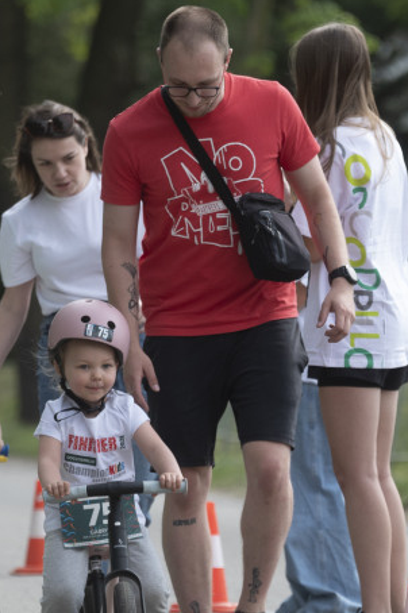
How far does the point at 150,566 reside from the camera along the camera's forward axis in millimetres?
12709

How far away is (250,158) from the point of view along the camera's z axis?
12.5 metres

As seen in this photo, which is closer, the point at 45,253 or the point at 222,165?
the point at 222,165

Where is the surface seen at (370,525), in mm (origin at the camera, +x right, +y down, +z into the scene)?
(584, 768, 13040)

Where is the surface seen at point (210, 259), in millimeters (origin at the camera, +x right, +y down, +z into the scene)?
(21, -157, 12588)

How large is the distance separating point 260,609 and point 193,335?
3.16ft

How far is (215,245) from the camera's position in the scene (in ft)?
41.3

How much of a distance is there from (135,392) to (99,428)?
0.23 meters

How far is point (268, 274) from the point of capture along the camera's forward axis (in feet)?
40.3

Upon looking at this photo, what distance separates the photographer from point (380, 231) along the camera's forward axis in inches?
526

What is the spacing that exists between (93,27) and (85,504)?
3331 centimetres

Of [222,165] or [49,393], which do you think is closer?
[222,165]

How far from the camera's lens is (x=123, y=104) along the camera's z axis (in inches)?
1840

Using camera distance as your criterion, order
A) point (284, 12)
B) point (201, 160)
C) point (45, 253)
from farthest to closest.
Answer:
1. point (284, 12)
2. point (45, 253)
3. point (201, 160)

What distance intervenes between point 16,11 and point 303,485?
33557 millimetres

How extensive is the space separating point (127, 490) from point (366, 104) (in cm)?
199

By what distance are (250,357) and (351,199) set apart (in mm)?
953

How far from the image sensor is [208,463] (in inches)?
507

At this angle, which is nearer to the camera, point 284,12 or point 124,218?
point 124,218

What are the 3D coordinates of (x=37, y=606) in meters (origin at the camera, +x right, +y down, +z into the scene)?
(-0.79, 1.43, 17.71)

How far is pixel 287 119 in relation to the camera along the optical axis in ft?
41.3

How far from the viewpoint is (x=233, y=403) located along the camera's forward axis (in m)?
12.9

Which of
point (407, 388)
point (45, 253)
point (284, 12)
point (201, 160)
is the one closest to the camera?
point (201, 160)
